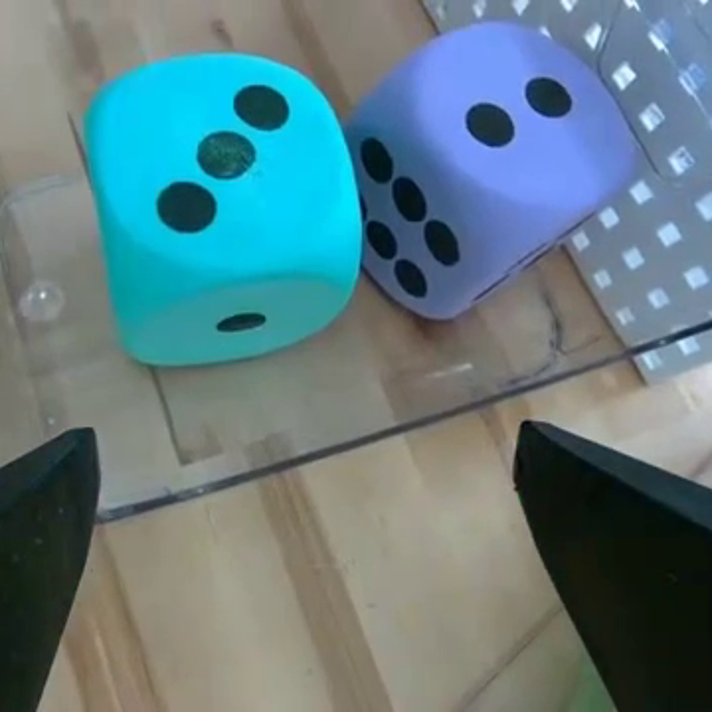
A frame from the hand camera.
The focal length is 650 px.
Q1. Range to the teal die?
A1. The depth is 19.1 cm.

Q2. how much to move the arm left or right and up or down so it lines up with the teal die
A2. About 2.3 cm left and 3.5 cm up.

